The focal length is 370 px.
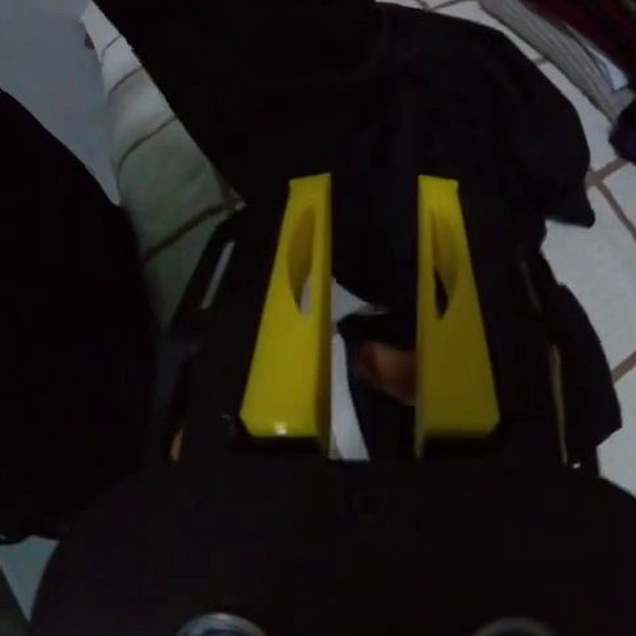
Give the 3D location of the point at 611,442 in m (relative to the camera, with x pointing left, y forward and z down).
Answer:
(-0.295, 0.302, 0.151)

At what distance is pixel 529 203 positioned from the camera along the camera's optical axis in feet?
1.080

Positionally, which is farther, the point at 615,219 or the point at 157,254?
the point at 157,254

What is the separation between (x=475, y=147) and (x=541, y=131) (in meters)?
0.074

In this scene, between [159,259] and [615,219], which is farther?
[159,259]

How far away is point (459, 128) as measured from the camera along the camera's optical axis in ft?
1.122

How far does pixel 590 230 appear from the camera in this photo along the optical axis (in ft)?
1.120

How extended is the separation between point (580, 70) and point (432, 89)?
24.9cm

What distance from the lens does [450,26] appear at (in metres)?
0.348

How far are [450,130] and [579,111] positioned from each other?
0.746ft

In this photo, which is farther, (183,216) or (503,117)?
(183,216)

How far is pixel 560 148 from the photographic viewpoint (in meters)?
0.293

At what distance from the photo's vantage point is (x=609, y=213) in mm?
339

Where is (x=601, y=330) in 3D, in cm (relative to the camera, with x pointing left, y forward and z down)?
(-30.1, 32.5, 3.0)

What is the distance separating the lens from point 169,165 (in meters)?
0.488

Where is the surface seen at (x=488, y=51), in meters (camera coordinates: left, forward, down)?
(-0.202, 0.328, -0.313)

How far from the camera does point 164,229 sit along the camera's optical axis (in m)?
0.468

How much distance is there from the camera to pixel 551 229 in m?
0.350

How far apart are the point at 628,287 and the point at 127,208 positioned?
26.44 inches

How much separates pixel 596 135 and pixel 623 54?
119 mm

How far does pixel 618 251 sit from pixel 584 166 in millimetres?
115
